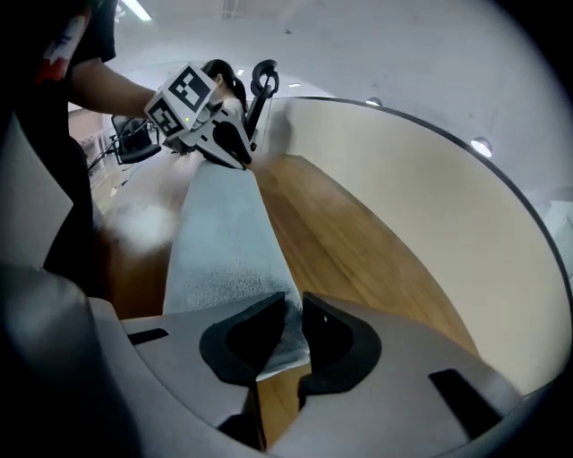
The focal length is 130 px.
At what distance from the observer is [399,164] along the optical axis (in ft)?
0.827

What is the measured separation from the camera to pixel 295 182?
336 millimetres

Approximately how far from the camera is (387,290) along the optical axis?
0.166 meters

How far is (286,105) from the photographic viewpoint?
23.23 inches

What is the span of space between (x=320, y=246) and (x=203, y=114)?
0.267m

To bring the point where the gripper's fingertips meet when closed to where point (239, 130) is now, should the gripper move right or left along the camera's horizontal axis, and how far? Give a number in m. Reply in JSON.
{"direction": "left", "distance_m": 0.092}

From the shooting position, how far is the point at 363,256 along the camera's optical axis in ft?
0.676

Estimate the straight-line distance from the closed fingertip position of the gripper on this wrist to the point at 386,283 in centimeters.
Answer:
16.9

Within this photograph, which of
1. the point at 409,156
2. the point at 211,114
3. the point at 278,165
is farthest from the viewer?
the point at 278,165

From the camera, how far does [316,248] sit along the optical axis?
19.5cm

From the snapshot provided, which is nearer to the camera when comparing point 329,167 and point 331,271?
point 331,271

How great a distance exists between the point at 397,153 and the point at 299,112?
1.656ft

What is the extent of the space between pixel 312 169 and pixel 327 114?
216 millimetres

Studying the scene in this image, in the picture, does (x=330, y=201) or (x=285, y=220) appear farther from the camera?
(x=330, y=201)

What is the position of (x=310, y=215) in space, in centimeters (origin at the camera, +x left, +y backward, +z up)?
(-3.3, -25.0, 2.4)

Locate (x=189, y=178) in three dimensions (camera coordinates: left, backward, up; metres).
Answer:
(0.227, -0.245, 0.109)

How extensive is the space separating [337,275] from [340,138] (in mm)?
424

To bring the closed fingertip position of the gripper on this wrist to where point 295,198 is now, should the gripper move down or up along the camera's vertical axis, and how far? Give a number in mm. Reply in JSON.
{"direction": "up", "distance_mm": 116}

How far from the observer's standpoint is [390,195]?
0.942 ft

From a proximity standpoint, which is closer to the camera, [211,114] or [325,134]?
[211,114]

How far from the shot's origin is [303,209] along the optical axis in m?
0.257

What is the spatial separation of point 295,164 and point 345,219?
299mm

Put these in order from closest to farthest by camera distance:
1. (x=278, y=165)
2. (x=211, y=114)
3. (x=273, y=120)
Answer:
(x=211, y=114)
(x=278, y=165)
(x=273, y=120)

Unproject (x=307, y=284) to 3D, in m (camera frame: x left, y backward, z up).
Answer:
(-0.017, -0.150, -0.066)

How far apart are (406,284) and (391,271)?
3.6cm

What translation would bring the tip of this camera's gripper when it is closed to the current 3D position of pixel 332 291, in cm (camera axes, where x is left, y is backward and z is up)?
(-5.5, -4.4, -2.3)

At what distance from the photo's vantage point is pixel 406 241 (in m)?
0.268
